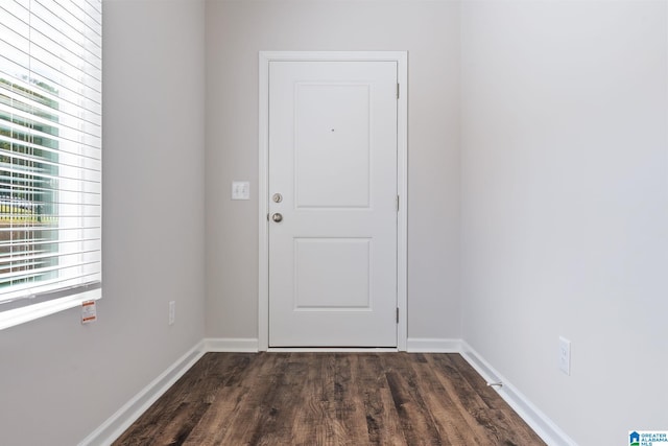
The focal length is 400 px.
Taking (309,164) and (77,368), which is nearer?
(77,368)

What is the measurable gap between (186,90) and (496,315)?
86.7 inches

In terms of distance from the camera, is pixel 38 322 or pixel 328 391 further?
pixel 328 391

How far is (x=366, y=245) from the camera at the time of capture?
274cm

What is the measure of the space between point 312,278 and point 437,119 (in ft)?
4.52

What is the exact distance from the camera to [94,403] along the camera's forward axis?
60.2 inches

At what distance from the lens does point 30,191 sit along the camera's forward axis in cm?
130

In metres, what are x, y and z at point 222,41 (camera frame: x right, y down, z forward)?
(-0.75, -1.23, 2.72)

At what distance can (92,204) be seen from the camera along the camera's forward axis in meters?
1.56

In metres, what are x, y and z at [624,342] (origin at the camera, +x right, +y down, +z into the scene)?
(0.90, 0.37, 1.24)

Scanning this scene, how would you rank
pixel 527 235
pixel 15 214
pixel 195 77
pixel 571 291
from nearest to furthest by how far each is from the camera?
pixel 15 214
pixel 571 291
pixel 527 235
pixel 195 77

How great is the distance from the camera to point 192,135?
2.50 metres

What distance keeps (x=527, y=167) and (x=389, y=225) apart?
106 cm

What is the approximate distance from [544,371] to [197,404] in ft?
5.16

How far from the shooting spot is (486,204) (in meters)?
2.31

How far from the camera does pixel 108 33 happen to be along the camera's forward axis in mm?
1629

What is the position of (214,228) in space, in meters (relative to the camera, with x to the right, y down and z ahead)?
(-0.81, 0.04, 2.74)

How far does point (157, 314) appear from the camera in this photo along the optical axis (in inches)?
80.4

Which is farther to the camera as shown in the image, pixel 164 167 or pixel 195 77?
pixel 195 77

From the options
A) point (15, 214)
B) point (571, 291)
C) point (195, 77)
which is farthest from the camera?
point (195, 77)

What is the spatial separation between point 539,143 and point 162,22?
6.36 feet

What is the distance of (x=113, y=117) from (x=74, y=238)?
0.53m

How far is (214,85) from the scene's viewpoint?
107 inches
